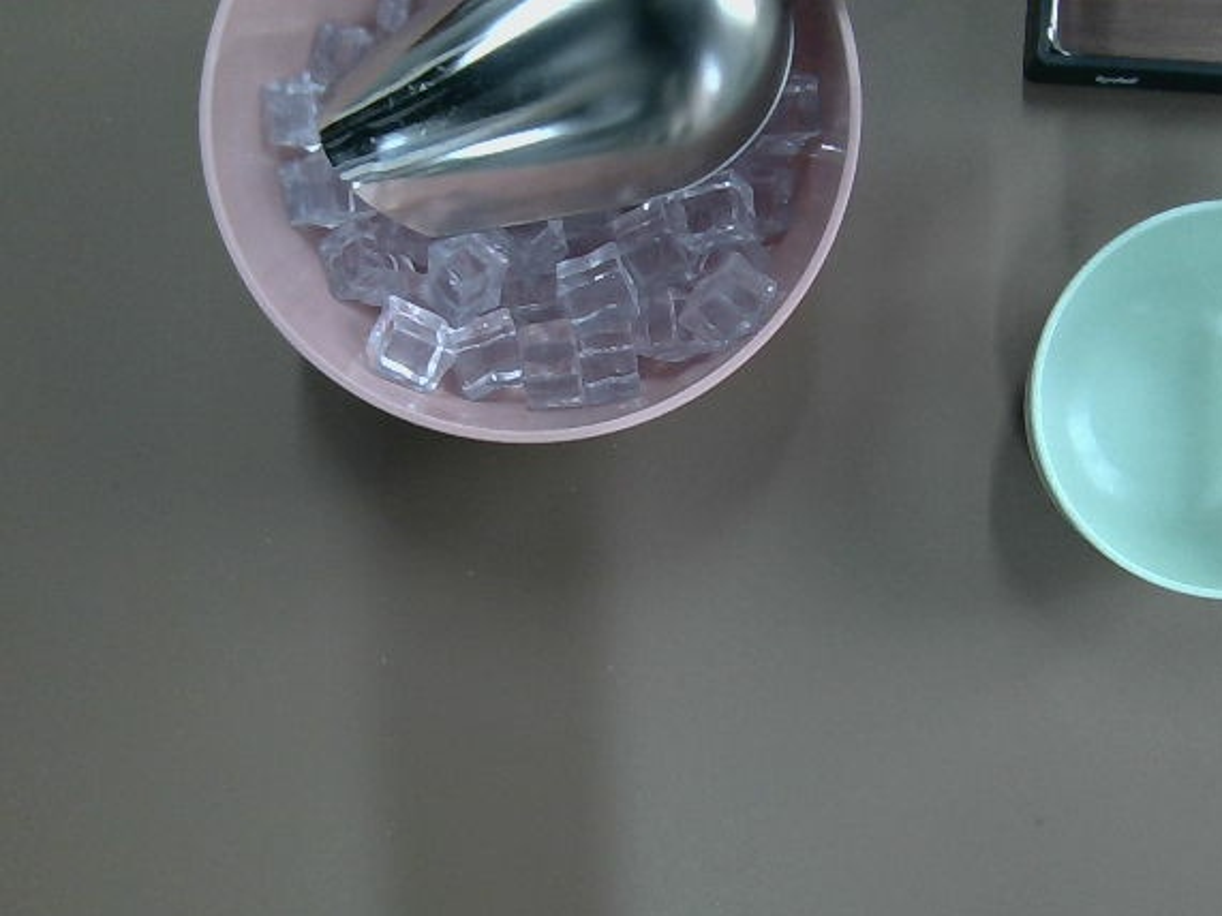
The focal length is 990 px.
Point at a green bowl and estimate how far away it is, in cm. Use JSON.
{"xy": [1201, 382], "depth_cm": 37.5}
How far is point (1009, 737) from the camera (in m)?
0.385
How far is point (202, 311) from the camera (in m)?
0.393
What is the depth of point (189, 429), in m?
0.392
